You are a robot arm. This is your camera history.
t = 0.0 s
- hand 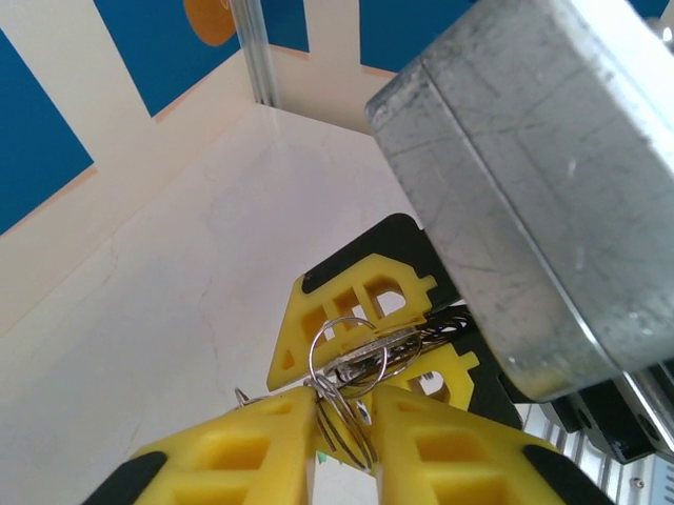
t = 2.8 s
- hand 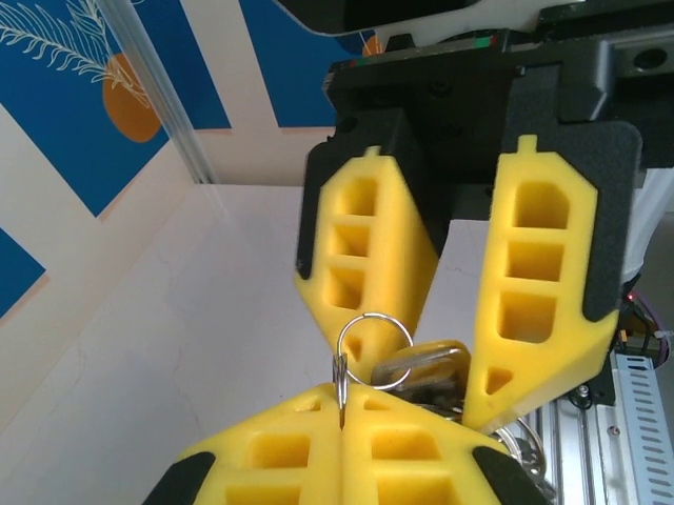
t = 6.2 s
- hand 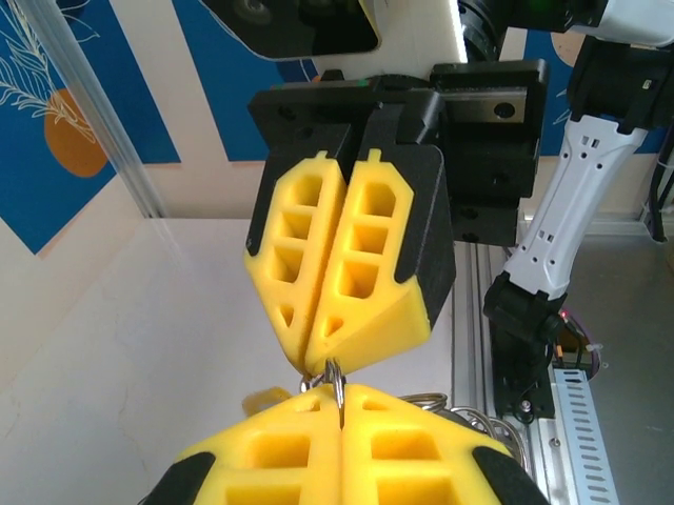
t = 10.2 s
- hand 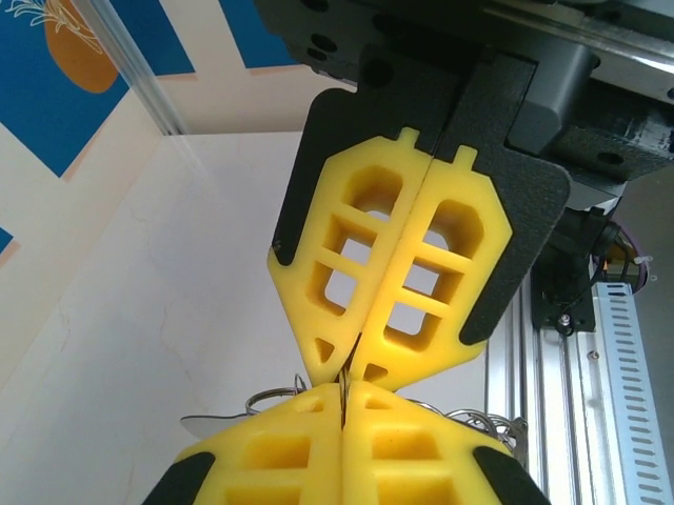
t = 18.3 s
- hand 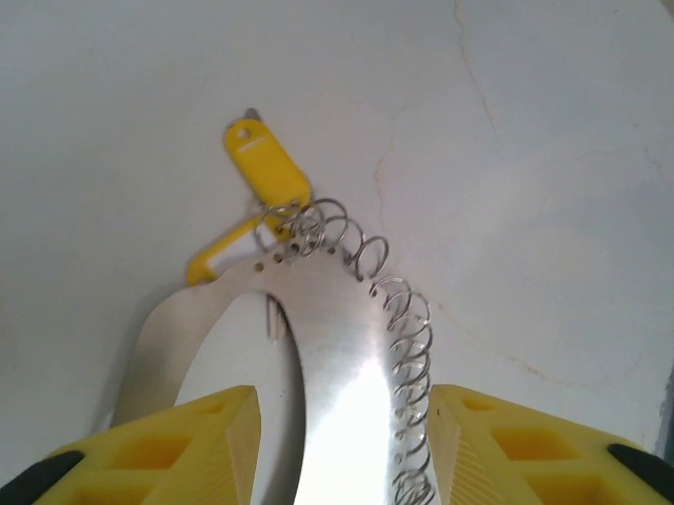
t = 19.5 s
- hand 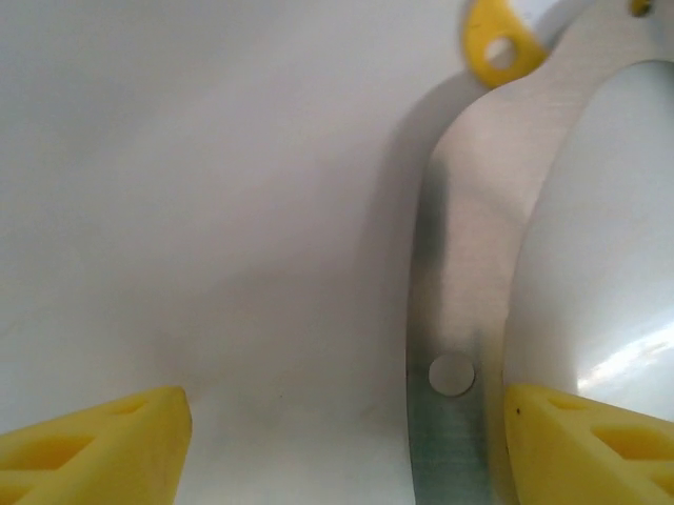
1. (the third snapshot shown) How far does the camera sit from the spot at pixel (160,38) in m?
0.70
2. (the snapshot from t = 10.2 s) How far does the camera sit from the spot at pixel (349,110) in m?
0.08
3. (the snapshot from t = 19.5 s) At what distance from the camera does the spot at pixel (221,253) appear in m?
0.09
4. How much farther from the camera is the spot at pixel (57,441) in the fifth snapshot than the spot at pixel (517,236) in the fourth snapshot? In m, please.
0.06
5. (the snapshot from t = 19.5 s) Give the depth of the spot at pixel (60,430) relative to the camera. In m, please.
0.07
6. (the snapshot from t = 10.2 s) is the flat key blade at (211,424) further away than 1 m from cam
No.
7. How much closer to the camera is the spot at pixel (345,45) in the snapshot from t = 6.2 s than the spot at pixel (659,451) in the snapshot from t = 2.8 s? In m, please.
0.33
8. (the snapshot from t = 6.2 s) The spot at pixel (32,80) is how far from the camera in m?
0.70
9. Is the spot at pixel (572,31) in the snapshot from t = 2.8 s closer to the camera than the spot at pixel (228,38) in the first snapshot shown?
Yes.
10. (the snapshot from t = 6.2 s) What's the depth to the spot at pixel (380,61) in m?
0.14
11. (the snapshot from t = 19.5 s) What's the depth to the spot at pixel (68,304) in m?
0.10
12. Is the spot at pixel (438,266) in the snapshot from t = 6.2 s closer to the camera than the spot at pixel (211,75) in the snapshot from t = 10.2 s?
Yes.
